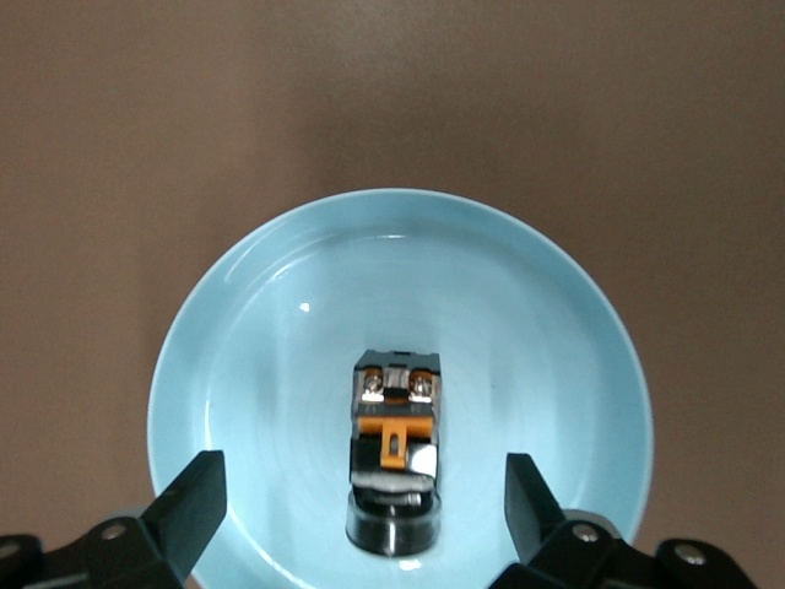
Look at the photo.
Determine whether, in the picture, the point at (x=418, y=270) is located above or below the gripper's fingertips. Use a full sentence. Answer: The point at (x=418, y=270) appears above the gripper's fingertips in the picture.
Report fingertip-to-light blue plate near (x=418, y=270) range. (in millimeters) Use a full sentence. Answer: From the end effector fingertips to the light blue plate it is 79 mm.
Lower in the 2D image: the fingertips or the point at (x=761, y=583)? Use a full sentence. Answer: In the 2D image, the point at (x=761, y=583) appears lower than the fingertips.
